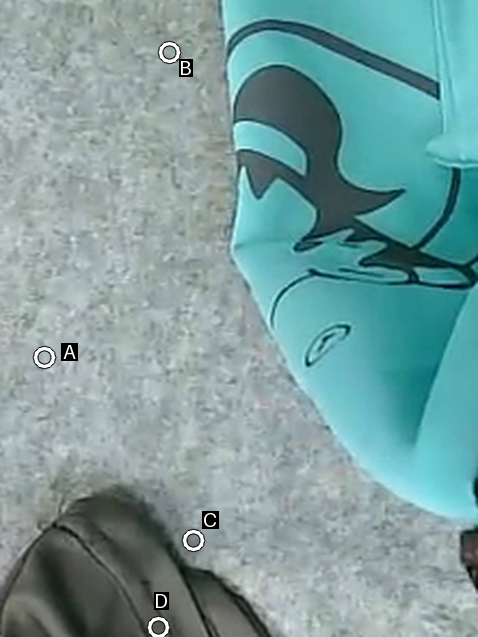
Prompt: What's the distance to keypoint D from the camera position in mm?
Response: 300 mm

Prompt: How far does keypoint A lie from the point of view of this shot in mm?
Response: 337 mm

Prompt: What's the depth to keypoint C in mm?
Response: 320 mm

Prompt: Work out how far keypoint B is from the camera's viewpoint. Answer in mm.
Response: 337 mm

